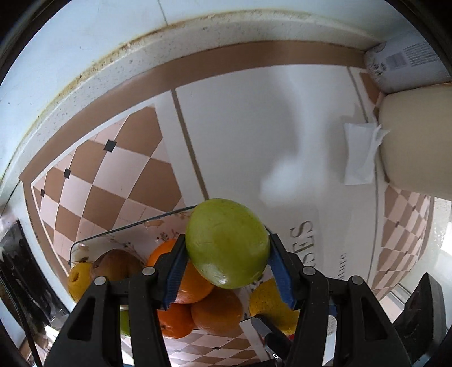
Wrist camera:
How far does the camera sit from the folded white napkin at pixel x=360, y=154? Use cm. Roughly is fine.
It's roughly 15 cm from the lens.
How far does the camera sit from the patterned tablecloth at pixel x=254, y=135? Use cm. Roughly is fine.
It's roughly 16 cm from the lens.
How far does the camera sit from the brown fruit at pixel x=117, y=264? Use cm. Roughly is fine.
It's roughly 13 cm from the lens.
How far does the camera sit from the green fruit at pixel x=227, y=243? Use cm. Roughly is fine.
It's roughly 9 cm from the lens.
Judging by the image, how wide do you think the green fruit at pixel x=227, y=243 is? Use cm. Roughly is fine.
5 cm, roughly.
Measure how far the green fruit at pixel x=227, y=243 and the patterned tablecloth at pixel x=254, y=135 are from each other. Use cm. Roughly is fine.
The distance is about 11 cm.
